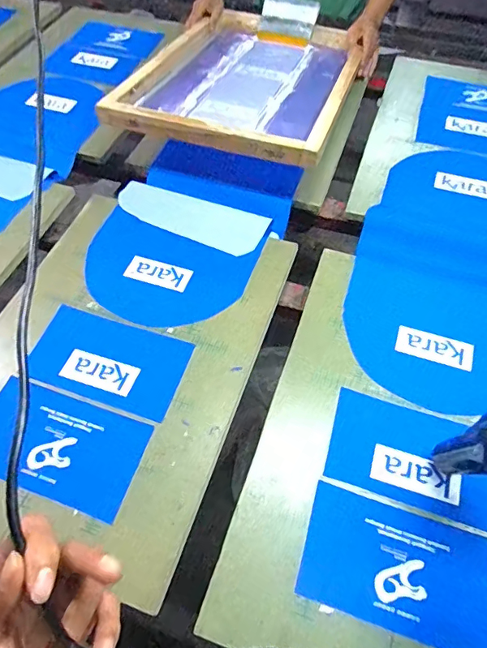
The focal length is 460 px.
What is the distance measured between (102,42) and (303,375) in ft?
3.970

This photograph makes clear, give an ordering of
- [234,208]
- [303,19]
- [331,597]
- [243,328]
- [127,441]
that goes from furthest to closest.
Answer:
[303,19] > [234,208] > [243,328] > [127,441] > [331,597]

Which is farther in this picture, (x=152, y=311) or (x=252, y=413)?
(x=152, y=311)

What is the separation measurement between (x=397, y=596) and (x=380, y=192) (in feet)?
2.402

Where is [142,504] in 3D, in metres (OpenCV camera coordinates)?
(-0.137, 0.245, 0.630)

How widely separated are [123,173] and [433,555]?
95.3cm

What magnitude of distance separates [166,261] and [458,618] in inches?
27.73

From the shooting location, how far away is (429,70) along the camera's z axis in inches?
47.14

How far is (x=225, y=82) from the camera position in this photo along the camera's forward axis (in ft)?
3.564

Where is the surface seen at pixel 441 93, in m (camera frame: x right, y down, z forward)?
(0.497, -0.579, 1.145)

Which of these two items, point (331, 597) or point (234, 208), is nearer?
point (331, 597)

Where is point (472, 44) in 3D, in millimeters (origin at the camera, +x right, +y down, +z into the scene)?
(637, -778, 1263)

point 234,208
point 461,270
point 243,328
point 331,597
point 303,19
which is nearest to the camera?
point 331,597

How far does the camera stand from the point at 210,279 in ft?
2.800

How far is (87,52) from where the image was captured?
132.5 cm

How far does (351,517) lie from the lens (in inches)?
24.37

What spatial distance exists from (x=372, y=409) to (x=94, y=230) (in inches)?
24.56

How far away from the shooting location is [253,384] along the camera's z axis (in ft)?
2.512

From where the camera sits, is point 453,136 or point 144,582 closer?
point 144,582

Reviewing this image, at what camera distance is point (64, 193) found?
99.6cm

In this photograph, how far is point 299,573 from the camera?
1.912 ft

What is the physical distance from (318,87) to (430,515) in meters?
0.937

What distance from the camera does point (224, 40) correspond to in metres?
1.250
